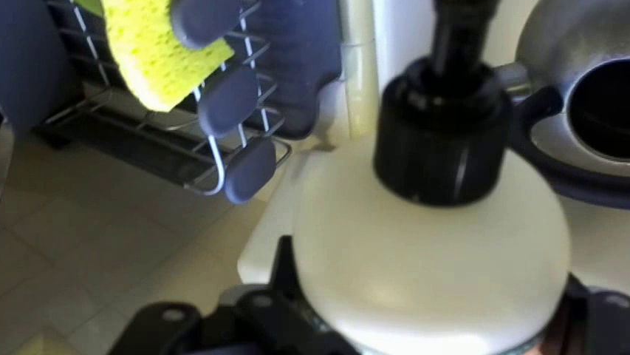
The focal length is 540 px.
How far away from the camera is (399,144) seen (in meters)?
0.116

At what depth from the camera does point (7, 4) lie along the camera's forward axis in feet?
1.769

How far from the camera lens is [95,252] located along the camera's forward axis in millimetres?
605

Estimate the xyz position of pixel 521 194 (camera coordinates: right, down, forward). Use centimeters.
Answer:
(4.9, 0.4, 12.9)

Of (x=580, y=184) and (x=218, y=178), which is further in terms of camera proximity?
(x=218, y=178)

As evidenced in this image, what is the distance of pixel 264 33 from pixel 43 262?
38.6 centimetres

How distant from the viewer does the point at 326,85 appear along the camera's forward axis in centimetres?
45.6

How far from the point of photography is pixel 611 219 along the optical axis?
18.11 inches

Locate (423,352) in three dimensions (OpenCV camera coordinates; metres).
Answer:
(0.023, 0.037, 0.112)

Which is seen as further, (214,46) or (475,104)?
(214,46)

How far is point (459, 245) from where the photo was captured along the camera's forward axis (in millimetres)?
119

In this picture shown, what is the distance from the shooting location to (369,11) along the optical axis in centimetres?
41.9

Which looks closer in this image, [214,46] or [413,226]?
[413,226]

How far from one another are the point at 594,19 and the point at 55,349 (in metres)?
0.525

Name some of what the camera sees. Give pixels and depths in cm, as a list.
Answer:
- bottle [433,259]: 11.7 cm

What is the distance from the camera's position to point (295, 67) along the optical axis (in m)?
0.435

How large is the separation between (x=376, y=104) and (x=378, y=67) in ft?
0.119

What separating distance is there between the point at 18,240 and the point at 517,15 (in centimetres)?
59.7
